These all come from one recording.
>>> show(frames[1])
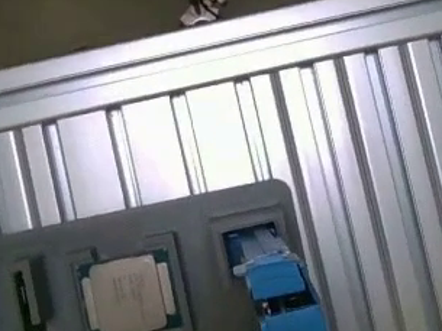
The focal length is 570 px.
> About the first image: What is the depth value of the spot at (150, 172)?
About 34.1 centimeters.
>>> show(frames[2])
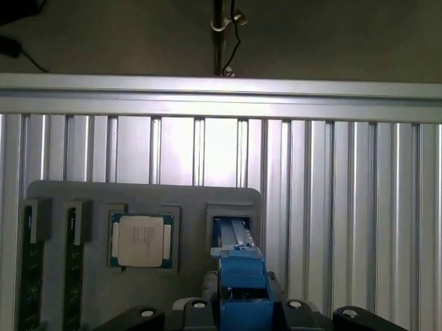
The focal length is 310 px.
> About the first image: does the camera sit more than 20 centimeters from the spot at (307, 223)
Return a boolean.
true
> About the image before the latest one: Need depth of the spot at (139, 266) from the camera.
Estimated at 31.7 centimeters.
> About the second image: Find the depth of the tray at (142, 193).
The tray at (142, 193) sits about 26.5 centimeters away.
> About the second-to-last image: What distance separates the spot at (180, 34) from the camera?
34.0 centimeters from the camera.
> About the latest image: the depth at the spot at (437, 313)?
I'd say 27.8 centimeters.
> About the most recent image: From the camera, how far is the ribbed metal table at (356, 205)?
It's roughly 28.0 centimeters from the lens.
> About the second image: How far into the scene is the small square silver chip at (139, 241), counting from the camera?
Depth: 25.0 centimeters.
